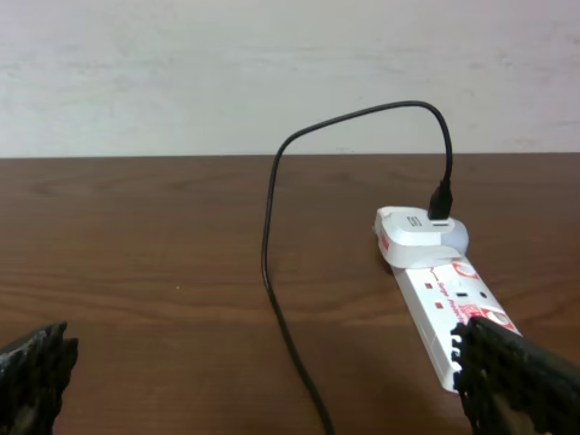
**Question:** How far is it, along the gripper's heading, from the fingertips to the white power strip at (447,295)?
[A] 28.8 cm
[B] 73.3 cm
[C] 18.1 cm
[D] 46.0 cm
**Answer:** C

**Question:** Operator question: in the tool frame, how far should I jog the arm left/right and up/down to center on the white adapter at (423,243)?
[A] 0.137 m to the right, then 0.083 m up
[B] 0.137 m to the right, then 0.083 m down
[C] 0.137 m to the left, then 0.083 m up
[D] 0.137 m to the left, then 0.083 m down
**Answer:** B

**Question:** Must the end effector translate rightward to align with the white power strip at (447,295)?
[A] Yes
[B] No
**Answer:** A

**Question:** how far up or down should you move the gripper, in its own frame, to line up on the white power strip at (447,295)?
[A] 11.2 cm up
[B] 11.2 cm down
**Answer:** B

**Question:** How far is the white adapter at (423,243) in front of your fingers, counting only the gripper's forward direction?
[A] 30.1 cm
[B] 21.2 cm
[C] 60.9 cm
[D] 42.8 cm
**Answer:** B

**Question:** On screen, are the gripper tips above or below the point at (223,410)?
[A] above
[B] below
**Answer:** A

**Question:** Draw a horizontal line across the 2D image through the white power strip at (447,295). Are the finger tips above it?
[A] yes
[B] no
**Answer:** B

